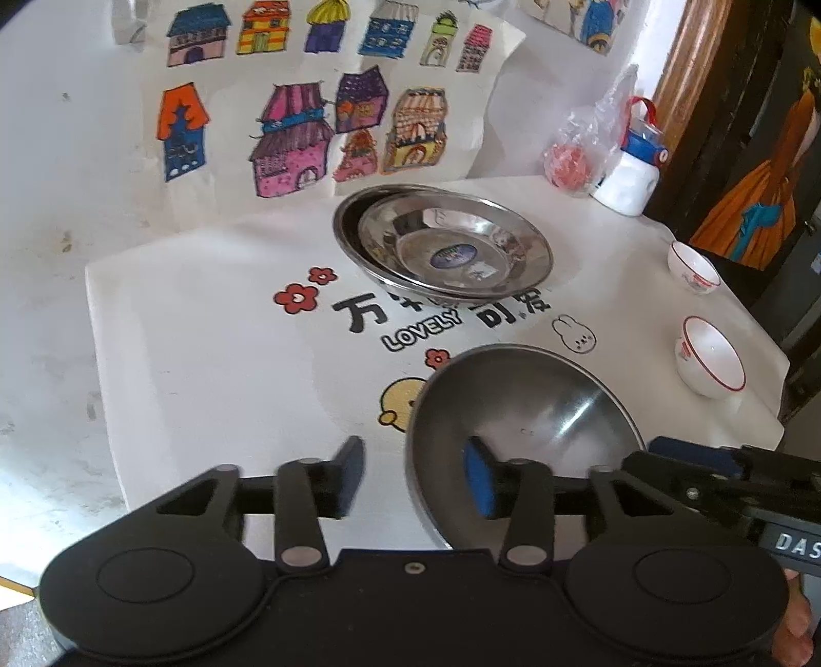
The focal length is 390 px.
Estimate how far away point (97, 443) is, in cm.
36.5
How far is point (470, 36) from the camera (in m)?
0.301
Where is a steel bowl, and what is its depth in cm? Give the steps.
Location: (451, 244)
Endpoints: (358, 226), (553, 262)
Apparent size = √((553 − 358)² + (262 − 226)²) = 198 px
True size ≈ 15.9 cm
Distance = focal length × true size / apparent size = 390 × 15.9 / 198 = 31.3 cm
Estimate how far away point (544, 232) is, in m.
0.409
